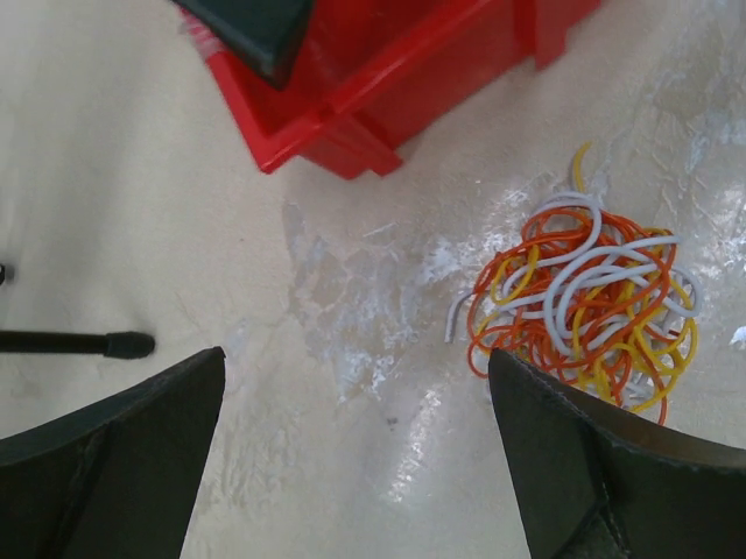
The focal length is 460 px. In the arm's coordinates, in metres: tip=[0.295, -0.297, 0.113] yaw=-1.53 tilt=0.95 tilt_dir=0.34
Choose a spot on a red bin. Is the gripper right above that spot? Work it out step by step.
Red bin: at (381, 64)
Where the gripper would land: (430, 339)
Error right in the image ≈ 0.005 m (measured in the arm's xy plane; from this camera angle, the point appears left of the landing spot)
Error up in the image ≈ 0.103 m
Image right, in the arm's axes = (cos(yaw), sin(yaw)) = (cos(-1.53), sin(-1.53)) = (0.041, -0.999)
Image up, in the arm's axes = (-sin(yaw), cos(yaw)) = (0.999, 0.041)
Move = error right * image right + error up * image up = 0.005 * (0.041, -0.999) + 0.103 * (0.999, 0.041) = (0.103, -0.001) m
Target = tip + move = (0.295, -0.297) + (0.103, -0.001) = (0.398, -0.298) m
Length of the move = sqrt(0.103^2 + (-0.001)^2) = 0.103 m
Lined up (within 0.02 m)? 0.103 >= 0.02, so no
